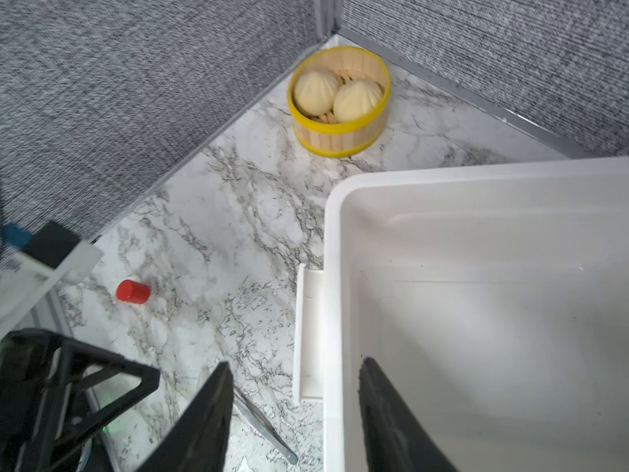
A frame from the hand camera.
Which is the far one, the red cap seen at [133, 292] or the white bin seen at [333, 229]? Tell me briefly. The red cap, I'd say.
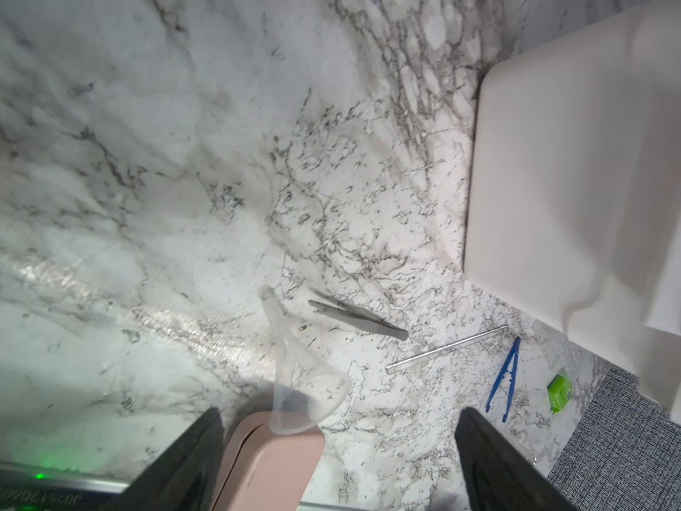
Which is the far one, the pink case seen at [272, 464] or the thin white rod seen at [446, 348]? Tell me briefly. The thin white rod, I'd say.
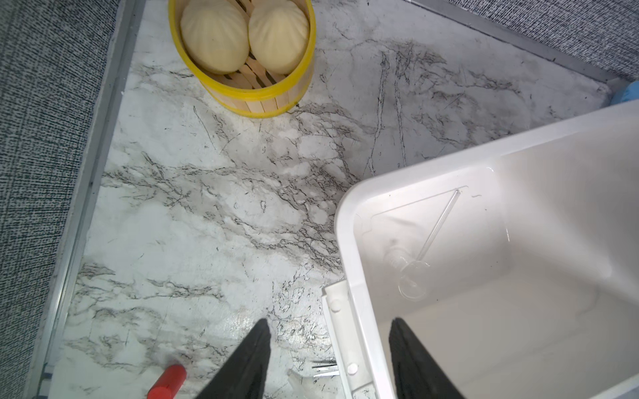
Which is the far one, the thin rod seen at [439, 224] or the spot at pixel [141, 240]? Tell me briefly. The thin rod seen at [439, 224], I'd say.
